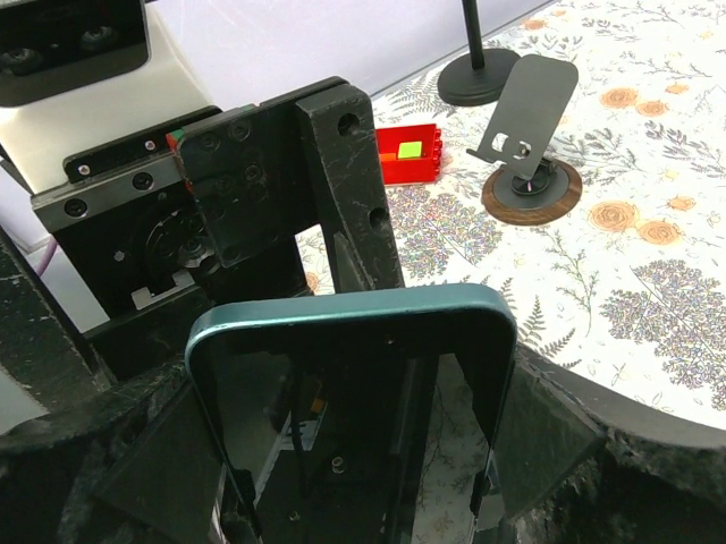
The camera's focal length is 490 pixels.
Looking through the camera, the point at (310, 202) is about 7 inches away.
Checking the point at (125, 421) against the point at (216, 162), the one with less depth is the point at (125, 421).
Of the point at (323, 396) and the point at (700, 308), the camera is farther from the point at (700, 308).
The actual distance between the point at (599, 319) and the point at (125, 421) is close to 15 inches.
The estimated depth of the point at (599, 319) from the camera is 15 inches.
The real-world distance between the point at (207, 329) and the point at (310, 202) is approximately 3 inches.
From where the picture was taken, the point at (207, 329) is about 4 inches away.
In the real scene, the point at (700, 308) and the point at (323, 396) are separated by 14 inches, point to point.
